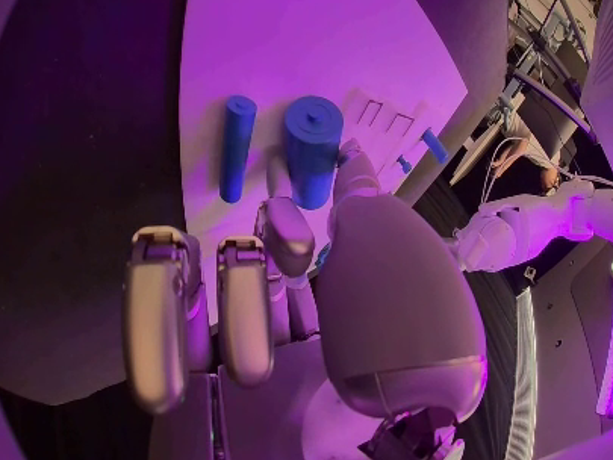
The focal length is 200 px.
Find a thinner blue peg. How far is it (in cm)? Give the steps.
Pixel: (236, 147)
Opposite edges: (228, 201), (243, 96)
Apparent span = √((243 − 228)² + (201 − 96)²) = 106 px
Actual span ≈ 4.9 cm
Distance from the camera = focal length × actual span ÷ apparent span = 200 × 4.9 ÷ 106 = 9.2 cm
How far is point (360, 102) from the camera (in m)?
0.135
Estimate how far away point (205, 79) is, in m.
0.072
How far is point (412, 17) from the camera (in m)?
0.111
